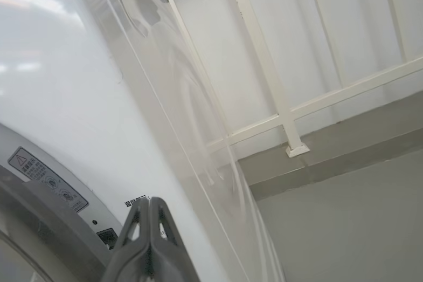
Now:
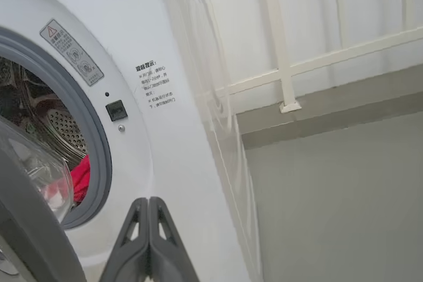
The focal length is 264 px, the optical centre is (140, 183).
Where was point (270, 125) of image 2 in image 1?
[280, 173]
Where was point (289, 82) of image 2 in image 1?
[292, 126]
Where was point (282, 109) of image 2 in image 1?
[289, 153]
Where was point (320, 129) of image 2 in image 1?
[335, 172]
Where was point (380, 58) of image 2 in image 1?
[383, 90]
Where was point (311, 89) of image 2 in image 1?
[316, 127]
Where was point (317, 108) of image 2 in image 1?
[327, 150]
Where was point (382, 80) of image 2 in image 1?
[390, 112]
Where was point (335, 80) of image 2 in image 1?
[340, 117]
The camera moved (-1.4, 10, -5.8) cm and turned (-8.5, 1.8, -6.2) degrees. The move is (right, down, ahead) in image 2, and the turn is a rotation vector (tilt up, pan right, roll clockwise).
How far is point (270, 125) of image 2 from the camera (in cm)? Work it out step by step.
Same point in image 1: (280, 173)
Lens distortion: small
Corrected for the turn = (280, 173) rotated by (8.5, -1.8, 6.2) degrees = (274, 149)
Disparity in y = 149 - 125 = 24 px
Pixels from centre = 149 - 183 = -34 px
Depth = (focal length * move down - pixels from centre * move ahead) / disparity = (264 * 10 - (-34) * (-5.8)) / 24 = (2640 - 197.2) / 24 = 2442.8 / 24 = 101.8 cm
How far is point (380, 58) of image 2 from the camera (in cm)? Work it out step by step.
Same point in image 1: (383, 90)
Lens distortion: too large to triangulate
Estimated depth: about 99.8 cm
